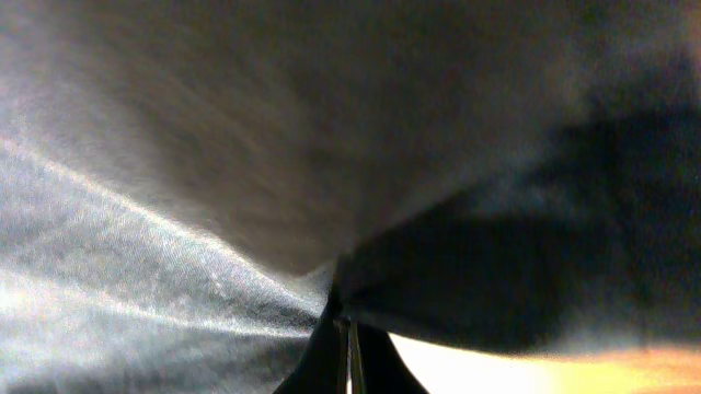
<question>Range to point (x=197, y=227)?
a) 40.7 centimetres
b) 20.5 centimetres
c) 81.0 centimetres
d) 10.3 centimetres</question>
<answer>d)</answer>
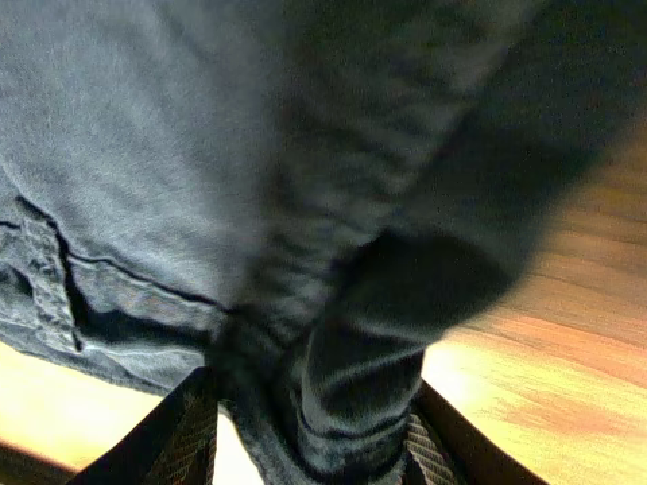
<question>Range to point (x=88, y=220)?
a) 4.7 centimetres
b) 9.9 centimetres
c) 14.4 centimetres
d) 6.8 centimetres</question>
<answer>b)</answer>
